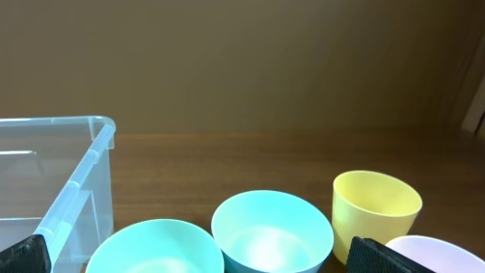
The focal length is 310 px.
Would a small rightward step of the gripper, as seen by the wrist camera, shrink its side-to-side gap to the pink cup at (444,258)? Format: JSON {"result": "yes"}
In the picture, is moving to the mint-green bowl at (154,272) from the centre a move away from or towards the left edge? Format: JSON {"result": "towards"}
